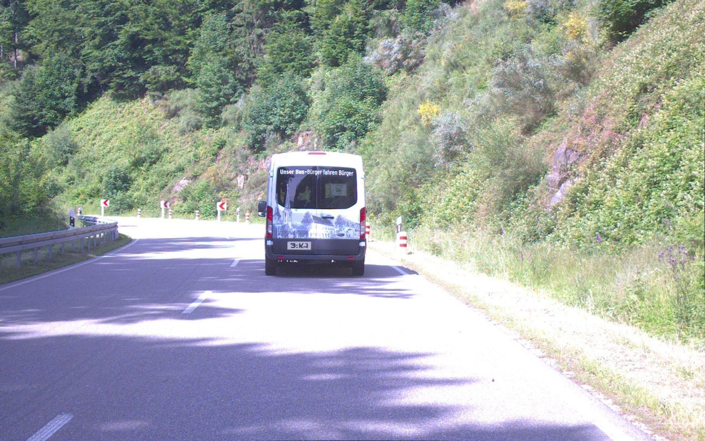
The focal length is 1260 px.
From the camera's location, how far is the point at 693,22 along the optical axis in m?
32.3

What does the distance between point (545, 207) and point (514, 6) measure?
143ft

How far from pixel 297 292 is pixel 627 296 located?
5.61 meters

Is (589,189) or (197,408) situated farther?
(589,189)

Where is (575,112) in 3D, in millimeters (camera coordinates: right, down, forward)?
(6565, -2991, 36732)

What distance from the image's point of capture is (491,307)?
17928mm

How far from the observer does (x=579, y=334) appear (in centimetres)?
1384

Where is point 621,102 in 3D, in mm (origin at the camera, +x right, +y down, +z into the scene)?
(6655, -2765, 30861)

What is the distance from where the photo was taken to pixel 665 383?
10456mm

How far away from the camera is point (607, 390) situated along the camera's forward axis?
1026 centimetres

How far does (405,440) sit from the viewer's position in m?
7.97

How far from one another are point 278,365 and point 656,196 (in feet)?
43.2

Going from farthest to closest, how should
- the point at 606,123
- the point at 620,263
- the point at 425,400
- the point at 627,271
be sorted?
the point at 606,123, the point at 620,263, the point at 627,271, the point at 425,400

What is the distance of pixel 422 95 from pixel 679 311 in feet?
197

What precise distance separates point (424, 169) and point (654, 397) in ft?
158

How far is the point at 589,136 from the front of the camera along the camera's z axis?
31.3 meters

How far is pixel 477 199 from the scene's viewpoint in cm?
4344

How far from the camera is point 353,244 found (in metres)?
23.9

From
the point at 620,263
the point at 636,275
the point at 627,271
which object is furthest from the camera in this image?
the point at 620,263

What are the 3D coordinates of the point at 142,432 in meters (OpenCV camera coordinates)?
(-1.37, 1.42, 8.29)

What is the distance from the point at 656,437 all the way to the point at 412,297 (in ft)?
37.5

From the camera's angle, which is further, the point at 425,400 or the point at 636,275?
the point at 636,275

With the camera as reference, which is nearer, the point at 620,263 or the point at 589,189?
the point at 620,263
